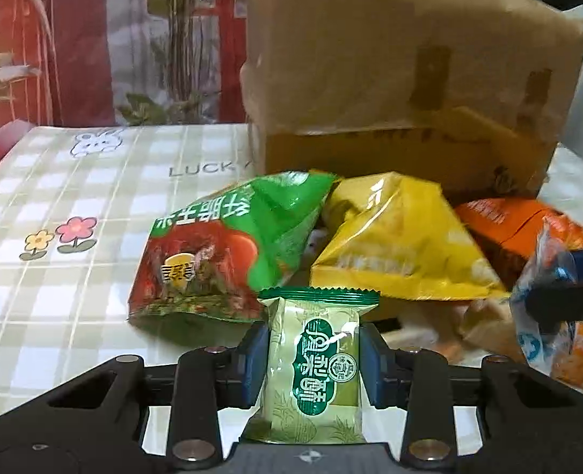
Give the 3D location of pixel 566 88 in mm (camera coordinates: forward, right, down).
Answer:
(286, 249, -136)

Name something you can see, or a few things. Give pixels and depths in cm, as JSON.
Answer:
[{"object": "green packet", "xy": [314, 373], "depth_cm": 12.4}, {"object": "counter", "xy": [24, 303], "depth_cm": 26.0}]

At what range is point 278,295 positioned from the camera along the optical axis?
0.463 ft

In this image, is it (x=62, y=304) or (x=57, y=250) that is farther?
(x=57, y=250)

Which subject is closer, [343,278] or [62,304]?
[343,278]

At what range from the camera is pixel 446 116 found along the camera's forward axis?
0.292 metres

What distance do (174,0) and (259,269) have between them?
674 millimetres

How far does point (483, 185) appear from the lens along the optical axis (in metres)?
0.345

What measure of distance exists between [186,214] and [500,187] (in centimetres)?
28.9

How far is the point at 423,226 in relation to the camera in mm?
232

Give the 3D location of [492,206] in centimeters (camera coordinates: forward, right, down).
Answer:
(31.7, 17.4, -2.7)

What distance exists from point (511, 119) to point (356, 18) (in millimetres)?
167

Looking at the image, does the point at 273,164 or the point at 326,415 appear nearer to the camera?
the point at 326,415

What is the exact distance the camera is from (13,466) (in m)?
0.046

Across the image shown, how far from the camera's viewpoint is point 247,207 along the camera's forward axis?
224 millimetres

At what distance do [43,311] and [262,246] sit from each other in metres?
0.185

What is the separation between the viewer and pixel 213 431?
0.217 ft

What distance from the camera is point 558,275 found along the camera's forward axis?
0.514 ft
